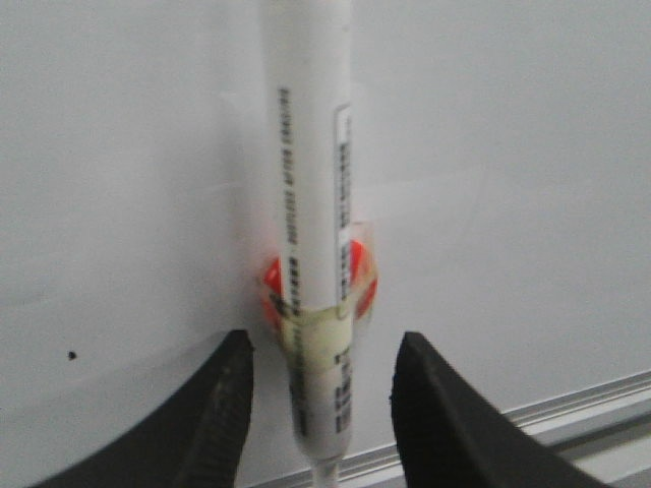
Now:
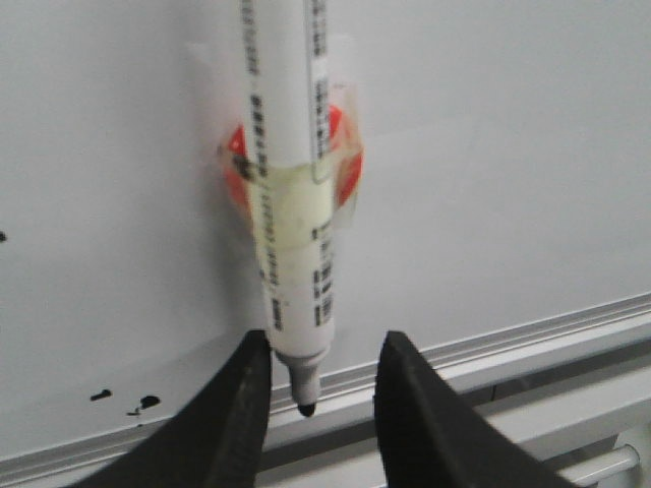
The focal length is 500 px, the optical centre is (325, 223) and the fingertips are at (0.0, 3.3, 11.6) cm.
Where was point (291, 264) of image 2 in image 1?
[317, 384]
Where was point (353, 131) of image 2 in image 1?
[370, 263]
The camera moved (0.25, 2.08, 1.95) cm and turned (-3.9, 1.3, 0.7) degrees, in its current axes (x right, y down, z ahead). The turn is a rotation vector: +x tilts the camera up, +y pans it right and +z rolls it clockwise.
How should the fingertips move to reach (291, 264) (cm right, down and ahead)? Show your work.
Same point in image 1: (317, 384)
Lens distortion: small
With the camera's turn undone = (317, 384) rotated by (3.9, -1.3, -0.7) degrees = (308, 347)
Parallax in y = 347 − 264 = 83 px
Pixels from centre = 347 − 223 = 124 px
Depth = (focal length × move down − pixels from centre × move ahead) ÷ parallax = (500 × 2.08 − 124 × 1.95) ÷ 83 = (1040 − 241.8) ÷ 83 = 798.2 ÷ 83 = 9.6 cm
Right of the camera = (x − centre x) × depth ÷ focal length = (291 − 325) × 9.6 ÷ 500 = -0.7 cm
Down from the camera = (y − centre y) × depth ÷ focal length = (264 − 223) × 9.6 ÷ 500 = 0.8 cm
Offset = (right, down, depth) − fingertips = (-0.7, 0.8, 9.6) − (0.0, 3.3, 11.6) = (-0.7, -2.5, -2.0) cm
Is that point where the fingertips would close? no
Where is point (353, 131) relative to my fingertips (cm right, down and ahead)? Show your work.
Same point in image 1: (370, 263)
Lens distortion: small
With the camera's turn undone = (370, 263) rotated by (3.9, -1.3, -0.7) degrees = (359, 228)
Parallax in y = 228 − 131 = 97 px
Pixels from centre = 228 − 223 = 5 px
Depth = (focal length × move down − pixels from centre × move ahead) ÷ parallax = (500 × 2.08 − 5 × 1.95) ÷ 97 = (1040 − 9.75) ÷ 97 = 1030.25 ÷ 97 = 10.6 cm
Right of the camera = (x − centre x) × depth ÷ focal length = (353 − 325) × 10.6 ÷ 500 = 0.6 cm
Down from the camera = (y − centre y) × depth ÷ focal length = (131 − 223) × 10.6 ÷ 500 = -2.0 cm
Offset = (right, down, depth) − fingertips = (0.6, -2.0, 10.6) − (0.0, 3.3, 11.6) = (0.6, -5.3, -1.0) cm
Is that point where the fingertips would close? no
